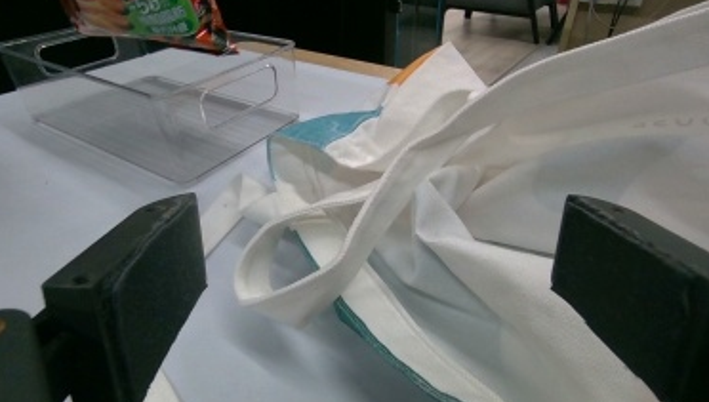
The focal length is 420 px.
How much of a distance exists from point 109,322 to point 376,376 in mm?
156

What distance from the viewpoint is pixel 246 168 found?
1.167 ft

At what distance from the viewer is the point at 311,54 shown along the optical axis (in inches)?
26.03

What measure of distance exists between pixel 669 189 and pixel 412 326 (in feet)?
0.507

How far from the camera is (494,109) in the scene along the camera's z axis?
20.7 cm

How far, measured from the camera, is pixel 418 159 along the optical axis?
0.672ft

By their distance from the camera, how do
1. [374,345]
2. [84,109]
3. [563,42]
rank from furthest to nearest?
[563,42]
[84,109]
[374,345]

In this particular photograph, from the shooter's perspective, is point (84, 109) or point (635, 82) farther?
point (84, 109)

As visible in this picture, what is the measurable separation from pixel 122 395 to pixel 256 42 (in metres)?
0.406

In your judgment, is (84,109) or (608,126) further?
(84,109)

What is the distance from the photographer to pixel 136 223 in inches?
3.08

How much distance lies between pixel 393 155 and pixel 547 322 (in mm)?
116

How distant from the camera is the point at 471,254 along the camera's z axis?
0.174 meters

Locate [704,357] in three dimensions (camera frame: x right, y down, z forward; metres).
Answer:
(0.054, 0.024, 0.064)

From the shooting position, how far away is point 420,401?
18.5cm

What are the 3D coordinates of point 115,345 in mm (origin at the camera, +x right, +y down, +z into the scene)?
(-37, 22, 63)

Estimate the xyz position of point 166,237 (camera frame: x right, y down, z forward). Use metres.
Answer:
(-0.035, 0.007, 0.078)

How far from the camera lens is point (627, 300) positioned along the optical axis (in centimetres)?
7.6

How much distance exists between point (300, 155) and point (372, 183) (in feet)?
0.172

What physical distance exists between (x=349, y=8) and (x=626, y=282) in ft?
5.209

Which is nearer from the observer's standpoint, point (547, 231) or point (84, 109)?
point (547, 231)

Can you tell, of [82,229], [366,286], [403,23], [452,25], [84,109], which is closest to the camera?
[366,286]

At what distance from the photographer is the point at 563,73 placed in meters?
0.197
